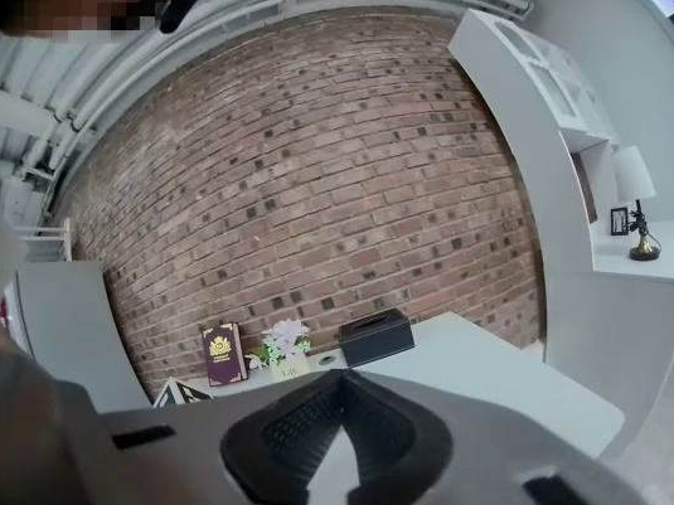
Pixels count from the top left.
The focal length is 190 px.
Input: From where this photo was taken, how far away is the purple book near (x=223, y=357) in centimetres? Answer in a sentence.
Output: The estimated depth of the purple book near (x=223, y=357) from the camera is 59.8 centimeters.
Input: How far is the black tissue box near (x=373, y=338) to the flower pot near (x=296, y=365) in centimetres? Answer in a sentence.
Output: The actual distance between the black tissue box near (x=373, y=338) and the flower pot near (x=296, y=365) is close to 24.3 centimeters.
